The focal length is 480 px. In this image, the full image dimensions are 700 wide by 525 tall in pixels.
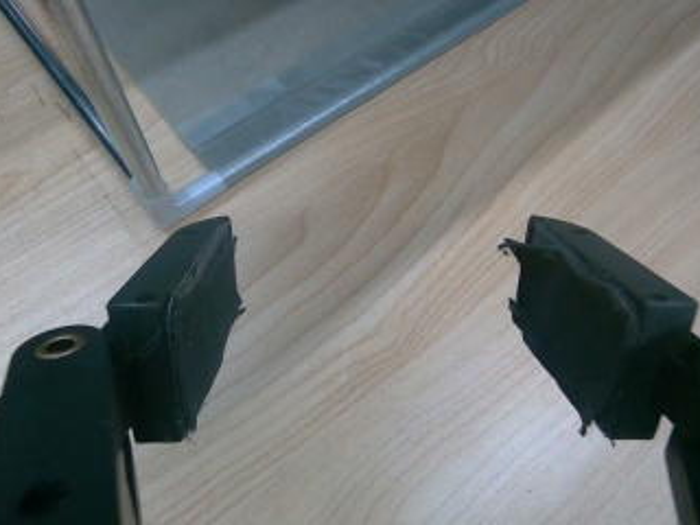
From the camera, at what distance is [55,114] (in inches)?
9.21

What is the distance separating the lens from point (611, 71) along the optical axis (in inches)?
11.09

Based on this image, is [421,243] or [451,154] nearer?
[421,243]

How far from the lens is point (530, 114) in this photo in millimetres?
262

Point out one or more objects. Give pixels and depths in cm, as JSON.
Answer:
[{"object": "rack", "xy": [108, 99], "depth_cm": 14.2}]

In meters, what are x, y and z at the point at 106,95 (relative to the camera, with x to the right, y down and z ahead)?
(-0.072, -0.050, 0.140)

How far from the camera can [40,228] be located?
8.28 inches

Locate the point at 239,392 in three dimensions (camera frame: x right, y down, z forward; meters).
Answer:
(-0.045, 0.053, 0.191)

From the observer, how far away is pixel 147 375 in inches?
2.99

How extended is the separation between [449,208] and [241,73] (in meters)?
0.132

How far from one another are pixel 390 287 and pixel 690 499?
0.156 m

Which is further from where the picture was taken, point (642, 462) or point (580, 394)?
point (642, 462)

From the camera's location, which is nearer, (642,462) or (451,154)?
(642,462)

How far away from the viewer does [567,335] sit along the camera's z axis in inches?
3.55

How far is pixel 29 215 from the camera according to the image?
0.697ft

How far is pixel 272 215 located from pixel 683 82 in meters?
0.259

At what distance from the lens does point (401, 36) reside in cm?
27.4

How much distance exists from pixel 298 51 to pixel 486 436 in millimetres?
218
